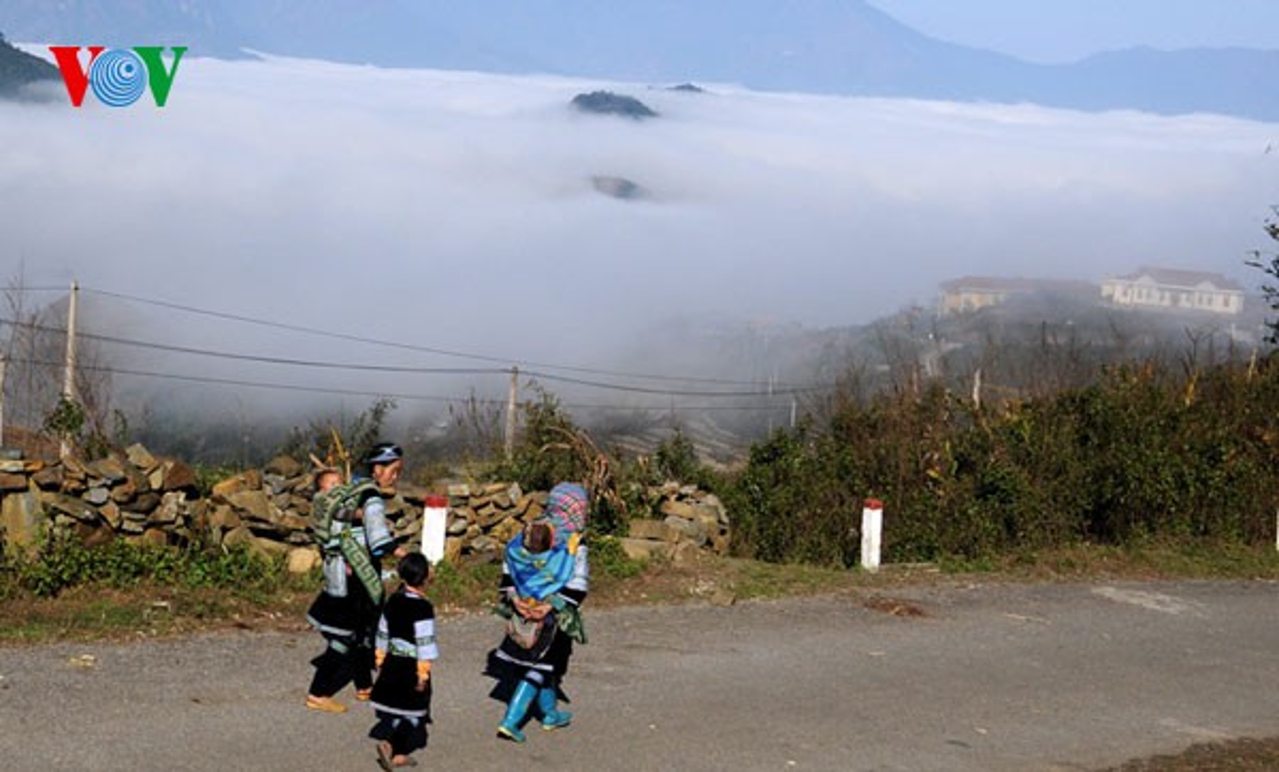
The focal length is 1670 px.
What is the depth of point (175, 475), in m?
13.930
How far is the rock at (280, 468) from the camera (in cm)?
1507.8
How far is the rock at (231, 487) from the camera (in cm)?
1410.2
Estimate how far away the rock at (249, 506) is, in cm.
1403.9
